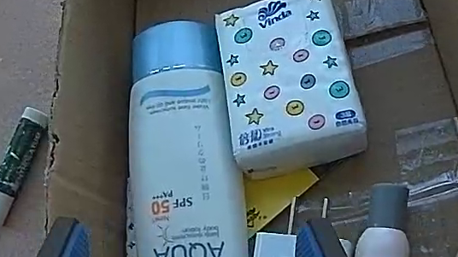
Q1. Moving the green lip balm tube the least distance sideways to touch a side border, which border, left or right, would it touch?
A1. Left.

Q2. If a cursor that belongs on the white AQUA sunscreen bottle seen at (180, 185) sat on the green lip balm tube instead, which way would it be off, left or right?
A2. Left.

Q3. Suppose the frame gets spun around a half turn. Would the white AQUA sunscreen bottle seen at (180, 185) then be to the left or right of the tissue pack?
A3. Right.

